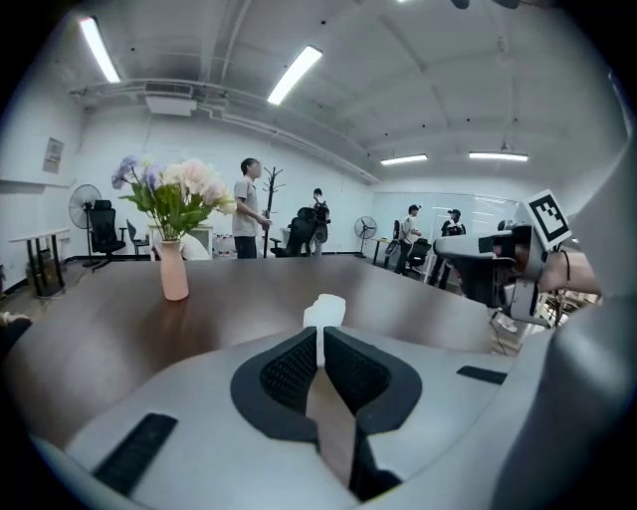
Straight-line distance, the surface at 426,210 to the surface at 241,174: 182.3 in.
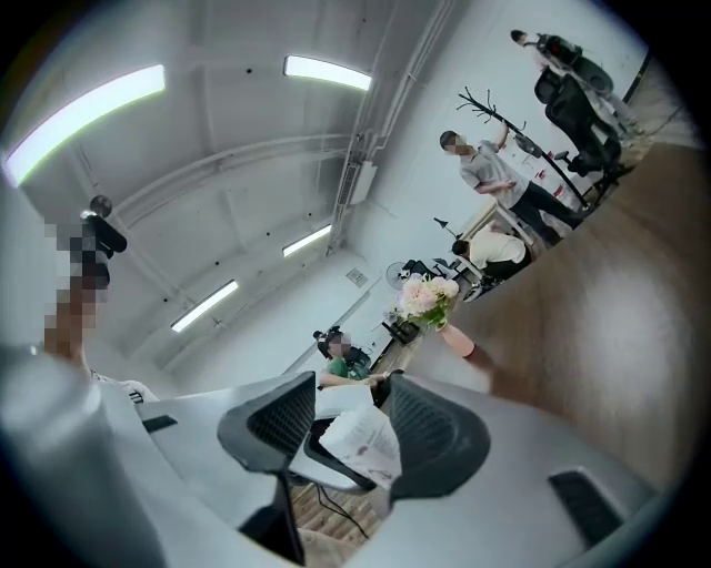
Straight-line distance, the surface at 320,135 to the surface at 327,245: 101.3 in.
